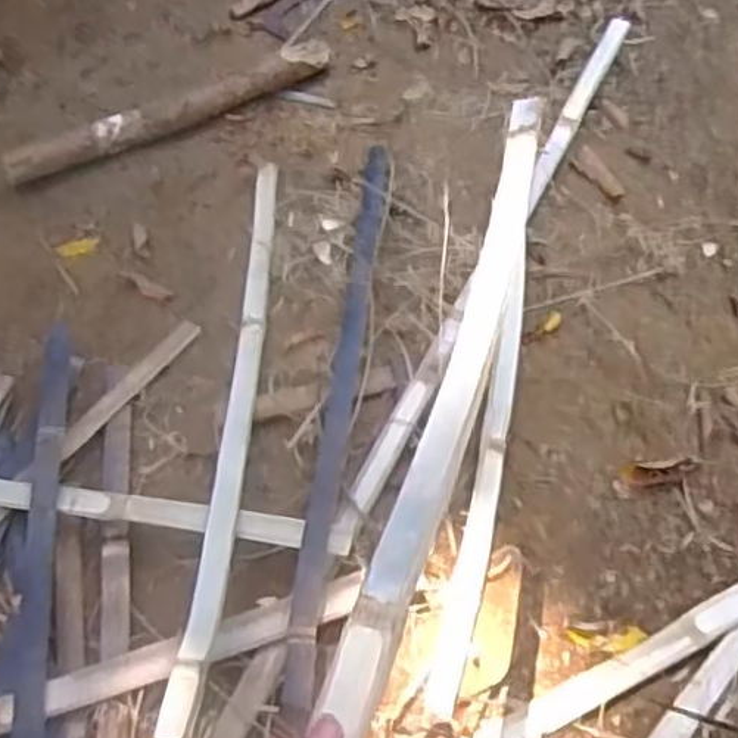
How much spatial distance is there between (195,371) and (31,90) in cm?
74.1

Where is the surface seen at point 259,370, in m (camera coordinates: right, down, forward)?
(-0.146, 0.001, 1.189)

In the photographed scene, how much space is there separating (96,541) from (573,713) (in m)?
0.569

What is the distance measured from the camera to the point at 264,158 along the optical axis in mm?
1441

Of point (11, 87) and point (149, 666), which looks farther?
point (11, 87)

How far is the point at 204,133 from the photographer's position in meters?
1.525

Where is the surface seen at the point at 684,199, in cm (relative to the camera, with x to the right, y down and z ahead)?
(47.7, -26.0, 140.1)

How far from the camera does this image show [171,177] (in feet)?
4.779

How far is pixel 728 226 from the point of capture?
54.45 inches

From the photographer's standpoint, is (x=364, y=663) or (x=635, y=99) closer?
(x=364, y=663)

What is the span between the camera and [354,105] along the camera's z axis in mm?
1541

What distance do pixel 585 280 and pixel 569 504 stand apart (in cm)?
34.4

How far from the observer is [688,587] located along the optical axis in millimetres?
1059

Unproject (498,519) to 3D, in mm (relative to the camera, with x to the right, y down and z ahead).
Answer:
(151, 177, 1083)

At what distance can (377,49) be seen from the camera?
5.350ft

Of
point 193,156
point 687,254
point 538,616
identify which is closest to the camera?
point 538,616

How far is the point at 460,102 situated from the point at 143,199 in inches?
22.13

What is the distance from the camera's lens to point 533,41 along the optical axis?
1.621m

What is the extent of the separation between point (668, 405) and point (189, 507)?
2.054ft

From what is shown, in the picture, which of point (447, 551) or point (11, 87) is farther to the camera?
point (11, 87)

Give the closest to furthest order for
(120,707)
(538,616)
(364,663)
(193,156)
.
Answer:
(364,663), (120,707), (538,616), (193,156)

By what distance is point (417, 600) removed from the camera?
1.038 metres

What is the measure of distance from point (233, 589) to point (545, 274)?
61.4 centimetres
